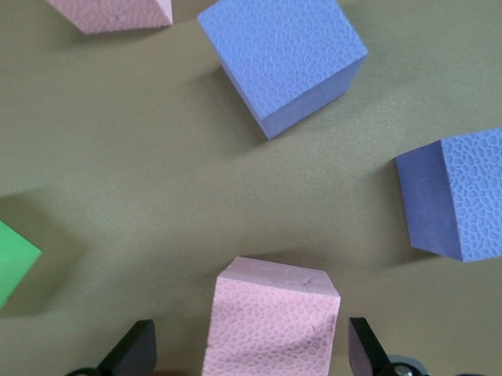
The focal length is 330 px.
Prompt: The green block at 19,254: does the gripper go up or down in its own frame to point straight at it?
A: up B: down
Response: A

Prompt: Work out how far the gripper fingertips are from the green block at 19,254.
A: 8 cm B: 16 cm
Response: B

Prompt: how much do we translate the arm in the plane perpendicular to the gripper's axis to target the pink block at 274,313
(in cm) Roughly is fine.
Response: 1 cm right, 1 cm up

